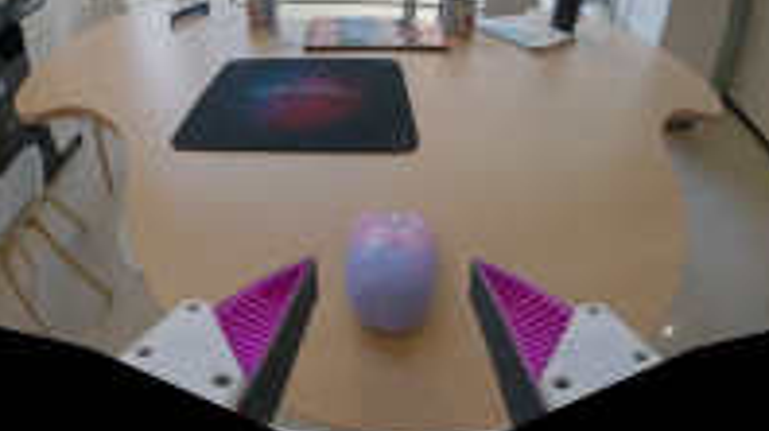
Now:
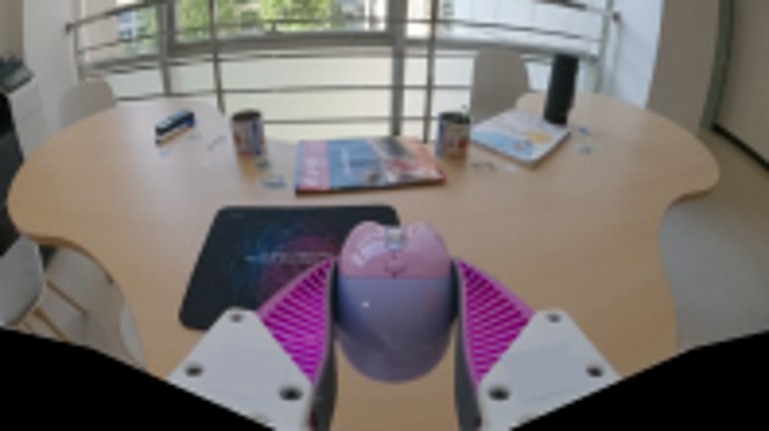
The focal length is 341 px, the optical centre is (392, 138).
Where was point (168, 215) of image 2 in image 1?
[177, 70]
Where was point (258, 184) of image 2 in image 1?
[268, 45]
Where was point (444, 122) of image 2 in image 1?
[452, 2]
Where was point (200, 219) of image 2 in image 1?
[207, 71]
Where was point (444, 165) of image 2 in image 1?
[450, 38]
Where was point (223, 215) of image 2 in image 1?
[231, 65]
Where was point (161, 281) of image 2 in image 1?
[160, 116]
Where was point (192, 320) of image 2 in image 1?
[185, 143]
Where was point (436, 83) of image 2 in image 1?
hidden
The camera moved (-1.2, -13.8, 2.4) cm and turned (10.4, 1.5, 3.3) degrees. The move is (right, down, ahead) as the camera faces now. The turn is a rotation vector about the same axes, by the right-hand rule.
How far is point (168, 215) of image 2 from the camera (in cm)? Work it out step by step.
Same point in image 1: (177, 70)
Lens distortion: too large to triangulate
Estimated depth ≈ 48.2 cm
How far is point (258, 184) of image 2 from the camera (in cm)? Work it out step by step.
Same point in image 1: (268, 45)
Lens distortion: too large to triangulate
Estimated depth ≈ 59.7 cm
